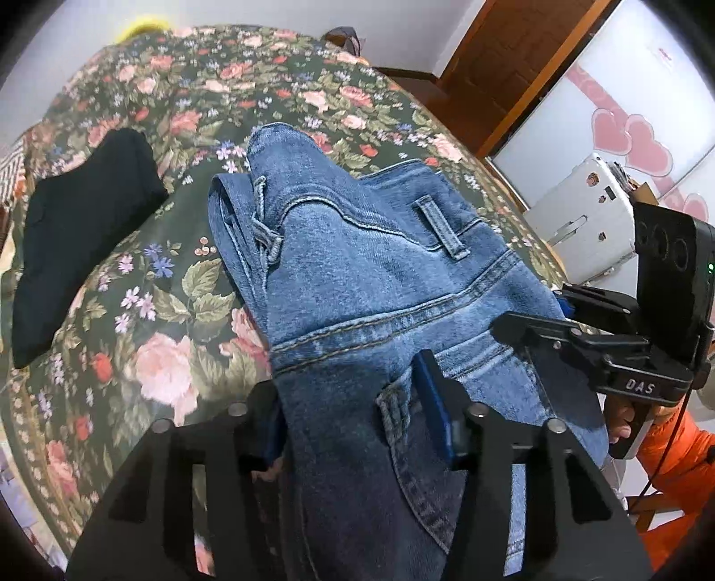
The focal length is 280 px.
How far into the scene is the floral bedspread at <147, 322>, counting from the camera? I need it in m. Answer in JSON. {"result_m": 0.127}
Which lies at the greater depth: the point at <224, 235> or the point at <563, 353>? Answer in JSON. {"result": "point at <224, 235>"}
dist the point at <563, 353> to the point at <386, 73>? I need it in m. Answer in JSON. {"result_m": 2.233}
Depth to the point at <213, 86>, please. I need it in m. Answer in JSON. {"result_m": 0.297}
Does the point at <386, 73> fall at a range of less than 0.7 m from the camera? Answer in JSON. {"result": false}
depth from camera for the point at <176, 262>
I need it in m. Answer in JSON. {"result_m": 0.151}
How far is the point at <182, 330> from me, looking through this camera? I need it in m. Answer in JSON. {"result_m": 0.135}
